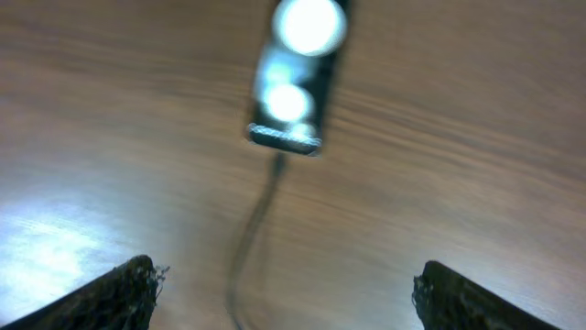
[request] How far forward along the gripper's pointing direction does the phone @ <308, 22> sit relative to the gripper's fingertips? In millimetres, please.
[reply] Approx. 239 mm.
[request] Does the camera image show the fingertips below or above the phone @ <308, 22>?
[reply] Below.
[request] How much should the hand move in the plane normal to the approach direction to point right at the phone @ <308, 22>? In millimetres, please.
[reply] 15 mm right, then 77 mm up.
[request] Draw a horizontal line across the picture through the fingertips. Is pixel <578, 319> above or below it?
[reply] Below.
